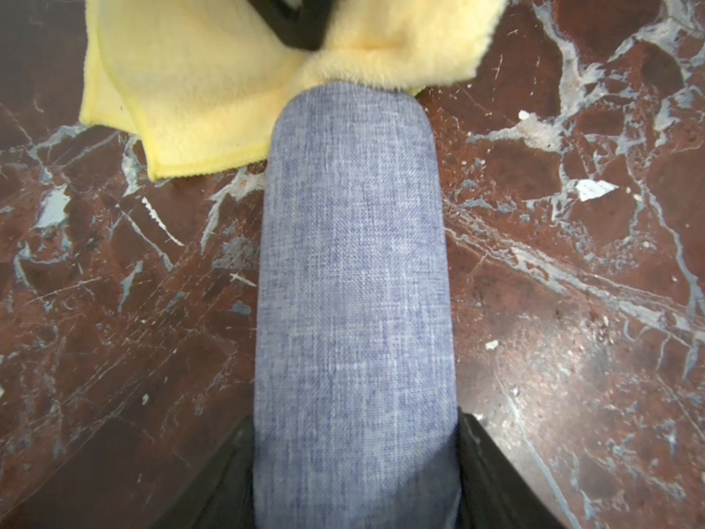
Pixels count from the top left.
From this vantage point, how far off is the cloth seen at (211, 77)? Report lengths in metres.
around 0.120 m
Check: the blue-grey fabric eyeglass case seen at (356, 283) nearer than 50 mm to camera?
no
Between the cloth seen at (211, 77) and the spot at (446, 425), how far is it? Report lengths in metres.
around 0.144 m
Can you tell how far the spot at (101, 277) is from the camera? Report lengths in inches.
around 5.4 in
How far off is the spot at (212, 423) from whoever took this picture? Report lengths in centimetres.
around 11.8 cm
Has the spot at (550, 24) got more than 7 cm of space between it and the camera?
yes
